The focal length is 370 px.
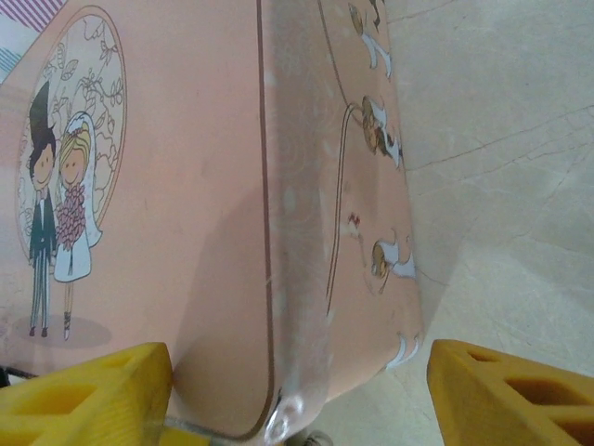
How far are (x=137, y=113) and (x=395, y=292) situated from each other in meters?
0.104

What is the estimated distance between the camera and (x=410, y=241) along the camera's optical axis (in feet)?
0.459

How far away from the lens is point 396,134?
0.145 m

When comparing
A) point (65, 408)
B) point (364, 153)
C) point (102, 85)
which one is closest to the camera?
point (65, 408)

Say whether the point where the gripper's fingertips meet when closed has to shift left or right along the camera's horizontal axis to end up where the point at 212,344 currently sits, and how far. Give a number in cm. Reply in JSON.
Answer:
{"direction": "left", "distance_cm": 2.1}

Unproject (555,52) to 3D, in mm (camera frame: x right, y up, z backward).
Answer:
(89, 58, -122)

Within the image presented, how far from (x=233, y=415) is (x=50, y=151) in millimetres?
152

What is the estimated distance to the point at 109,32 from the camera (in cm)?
13.9

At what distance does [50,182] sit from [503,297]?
0.627 feet

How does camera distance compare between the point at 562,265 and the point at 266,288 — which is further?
the point at 562,265

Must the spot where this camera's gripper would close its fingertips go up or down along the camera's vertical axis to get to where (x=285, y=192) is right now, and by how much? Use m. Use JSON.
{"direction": "up", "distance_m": 0.042}

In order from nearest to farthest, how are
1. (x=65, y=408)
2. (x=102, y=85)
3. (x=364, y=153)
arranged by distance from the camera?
(x=65, y=408) < (x=364, y=153) < (x=102, y=85)

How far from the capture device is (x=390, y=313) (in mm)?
114

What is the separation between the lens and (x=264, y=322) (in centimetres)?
7.7

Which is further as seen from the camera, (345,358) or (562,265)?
(562,265)

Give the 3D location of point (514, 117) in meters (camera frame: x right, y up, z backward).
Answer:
(0.078, 0.038, -0.127)

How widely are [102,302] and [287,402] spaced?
8.1cm

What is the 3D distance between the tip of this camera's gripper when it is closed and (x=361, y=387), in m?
0.074

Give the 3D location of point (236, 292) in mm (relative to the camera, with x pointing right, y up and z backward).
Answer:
(-13, -16, -83)

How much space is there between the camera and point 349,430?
0.154 metres

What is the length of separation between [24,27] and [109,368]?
0.496 meters

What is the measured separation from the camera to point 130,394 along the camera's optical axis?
74mm

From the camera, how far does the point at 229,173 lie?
3.50 inches

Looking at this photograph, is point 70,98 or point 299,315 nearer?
point 299,315

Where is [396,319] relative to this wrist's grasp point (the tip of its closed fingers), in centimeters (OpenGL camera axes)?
(3.2, 0.4, -2.5)

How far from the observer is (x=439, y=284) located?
5.42 inches
